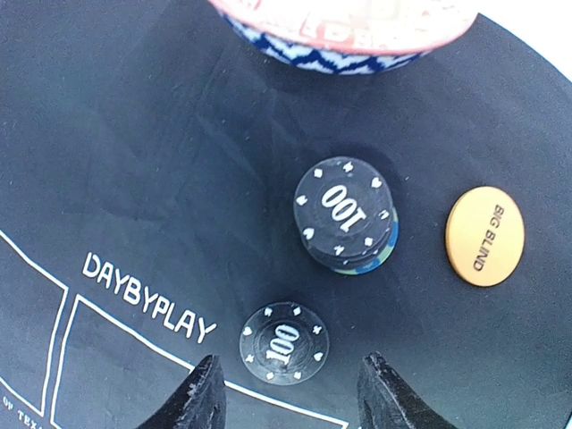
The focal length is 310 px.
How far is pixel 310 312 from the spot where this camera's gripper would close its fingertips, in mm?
34

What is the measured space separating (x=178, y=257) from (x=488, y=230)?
0.145 meters

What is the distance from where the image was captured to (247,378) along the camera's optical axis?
0.398 feet

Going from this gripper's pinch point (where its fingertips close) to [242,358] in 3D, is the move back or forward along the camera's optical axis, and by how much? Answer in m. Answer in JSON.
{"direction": "forward", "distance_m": 0.029}

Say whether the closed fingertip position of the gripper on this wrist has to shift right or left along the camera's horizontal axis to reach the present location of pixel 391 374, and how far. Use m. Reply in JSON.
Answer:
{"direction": "right", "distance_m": 0.028}

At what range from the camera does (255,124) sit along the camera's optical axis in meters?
0.132

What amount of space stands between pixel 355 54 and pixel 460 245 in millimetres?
97

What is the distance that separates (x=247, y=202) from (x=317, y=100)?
2.23 inches

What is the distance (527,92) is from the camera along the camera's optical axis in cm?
13.6

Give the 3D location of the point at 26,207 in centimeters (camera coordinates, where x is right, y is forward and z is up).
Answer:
(-14.6, 12.7, 0.3)

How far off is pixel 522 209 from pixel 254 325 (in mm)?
148

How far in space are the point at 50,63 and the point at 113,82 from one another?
61 mm

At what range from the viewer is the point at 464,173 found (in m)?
0.131

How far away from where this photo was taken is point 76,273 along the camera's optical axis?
12.5 centimetres

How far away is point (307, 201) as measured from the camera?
0.113m

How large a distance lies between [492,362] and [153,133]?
20.7 cm

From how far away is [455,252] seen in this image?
4.91 inches

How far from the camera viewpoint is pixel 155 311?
0.123 meters

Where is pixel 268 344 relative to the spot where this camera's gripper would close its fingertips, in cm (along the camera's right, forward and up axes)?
(-1.0, 2.9, -0.4)

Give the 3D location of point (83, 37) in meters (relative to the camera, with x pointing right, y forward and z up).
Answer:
(-0.125, 0.135, 0.107)

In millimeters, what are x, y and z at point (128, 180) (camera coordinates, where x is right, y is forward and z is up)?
(-75, 129, 15)

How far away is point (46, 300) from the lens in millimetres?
122
